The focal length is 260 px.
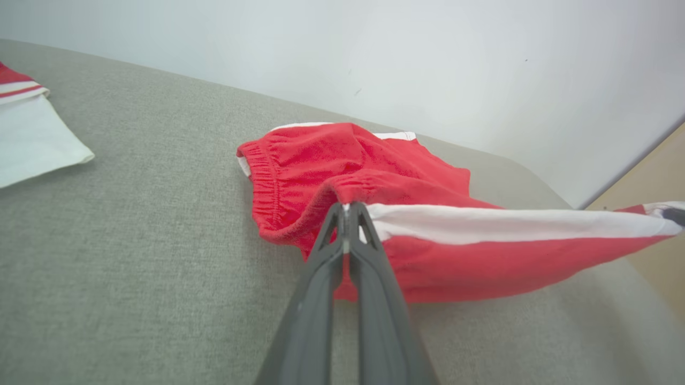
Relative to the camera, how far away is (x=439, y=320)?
0.665ft

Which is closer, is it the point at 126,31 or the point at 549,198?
the point at 126,31

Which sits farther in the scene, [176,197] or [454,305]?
[454,305]

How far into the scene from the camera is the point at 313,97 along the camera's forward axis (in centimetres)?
57.3

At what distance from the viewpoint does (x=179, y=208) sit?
0.599ft

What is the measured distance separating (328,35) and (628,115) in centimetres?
106.7

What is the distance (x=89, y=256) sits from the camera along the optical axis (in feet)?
0.46

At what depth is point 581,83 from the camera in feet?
2.32

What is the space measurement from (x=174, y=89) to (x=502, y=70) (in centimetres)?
71.2

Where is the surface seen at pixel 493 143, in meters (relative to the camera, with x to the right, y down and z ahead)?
(0.456, -0.183, 0.782)

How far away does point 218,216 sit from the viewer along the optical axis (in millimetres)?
189

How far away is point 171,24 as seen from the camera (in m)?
0.43

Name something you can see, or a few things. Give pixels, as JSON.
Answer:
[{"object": "tan floor", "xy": [657, 177]}]

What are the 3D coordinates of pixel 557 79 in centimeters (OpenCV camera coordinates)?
(58.5, -34.0, 68.4)

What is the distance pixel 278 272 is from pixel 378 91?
0.54 metres

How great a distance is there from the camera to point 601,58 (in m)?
0.67

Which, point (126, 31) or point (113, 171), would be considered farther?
point (126, 31)

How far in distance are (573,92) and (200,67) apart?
97.1 centimetres
